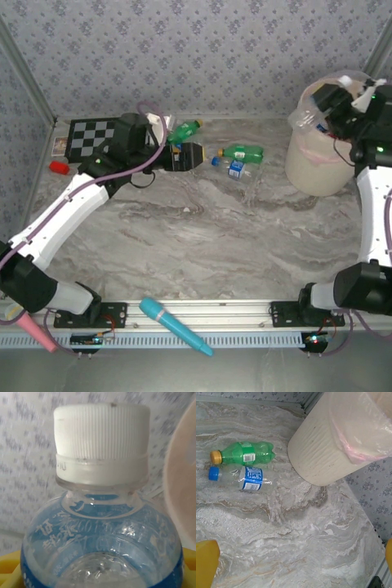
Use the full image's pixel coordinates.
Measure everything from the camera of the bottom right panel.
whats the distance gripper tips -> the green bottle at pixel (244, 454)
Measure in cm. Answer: 34.8 cm.
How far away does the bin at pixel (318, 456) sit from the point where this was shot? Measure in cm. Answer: 46.6 cm.
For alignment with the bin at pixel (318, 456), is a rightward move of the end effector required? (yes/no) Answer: Yes.
